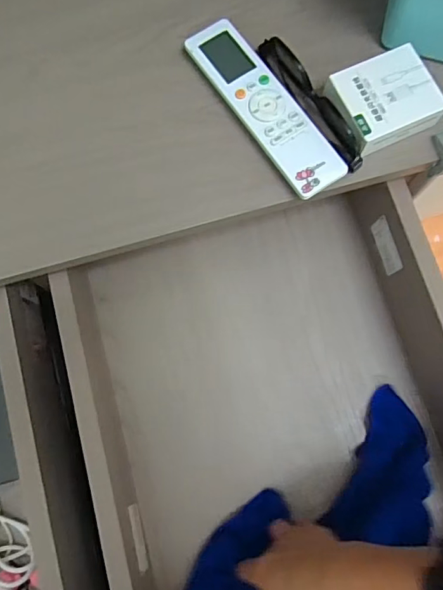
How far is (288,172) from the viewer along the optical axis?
1.283 ft

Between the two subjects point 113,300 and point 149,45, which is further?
point 113,300

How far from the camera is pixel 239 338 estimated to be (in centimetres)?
50.9

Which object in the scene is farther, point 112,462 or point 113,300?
point 113,300

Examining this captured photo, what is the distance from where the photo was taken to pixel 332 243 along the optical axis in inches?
21.27

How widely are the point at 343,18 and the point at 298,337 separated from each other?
0.331 meters

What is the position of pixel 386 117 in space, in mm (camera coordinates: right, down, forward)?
(140, -151, 390)

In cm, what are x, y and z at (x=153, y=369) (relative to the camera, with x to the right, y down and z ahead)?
(-7.8, 8.5, 50.7)

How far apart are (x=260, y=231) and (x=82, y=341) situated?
0.243 meters

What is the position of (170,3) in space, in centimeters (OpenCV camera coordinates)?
(-5.3, -30.5, 47.2)

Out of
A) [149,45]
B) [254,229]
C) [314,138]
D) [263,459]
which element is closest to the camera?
[314,138]

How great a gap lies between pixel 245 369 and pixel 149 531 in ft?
0.643

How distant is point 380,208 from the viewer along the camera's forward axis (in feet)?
1.700

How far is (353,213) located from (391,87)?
163mm

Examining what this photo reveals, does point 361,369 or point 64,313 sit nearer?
point 64,313

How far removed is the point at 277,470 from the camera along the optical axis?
480mm

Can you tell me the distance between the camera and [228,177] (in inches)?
16.41

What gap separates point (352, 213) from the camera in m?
0.537

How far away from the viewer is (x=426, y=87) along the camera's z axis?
1.310 feet

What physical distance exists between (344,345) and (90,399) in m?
0.284

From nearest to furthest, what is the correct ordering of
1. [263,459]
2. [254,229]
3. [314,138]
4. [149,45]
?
[314,138]
[149,45]
[263,459]
[254,229]

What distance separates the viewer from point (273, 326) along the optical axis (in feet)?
1.699

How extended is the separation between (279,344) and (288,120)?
238mm
